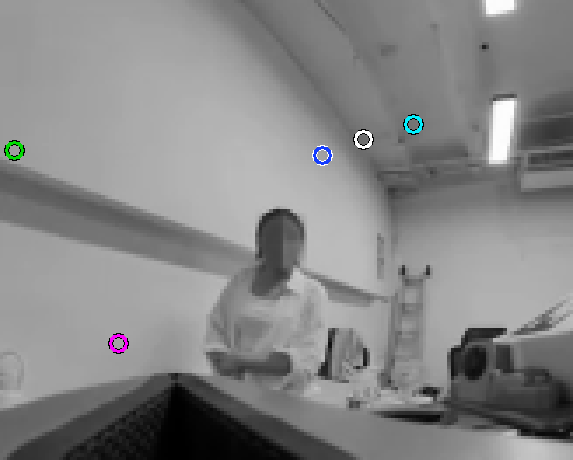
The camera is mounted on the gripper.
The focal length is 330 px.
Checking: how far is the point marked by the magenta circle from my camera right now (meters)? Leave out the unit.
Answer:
1.093
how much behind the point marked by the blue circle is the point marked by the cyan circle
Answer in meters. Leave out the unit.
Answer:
0.859
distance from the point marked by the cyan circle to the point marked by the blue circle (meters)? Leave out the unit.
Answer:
1.448
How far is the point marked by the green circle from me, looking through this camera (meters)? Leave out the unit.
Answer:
0.652
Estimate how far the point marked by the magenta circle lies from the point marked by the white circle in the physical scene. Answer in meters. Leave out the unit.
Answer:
3.127
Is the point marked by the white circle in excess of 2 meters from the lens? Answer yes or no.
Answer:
yes
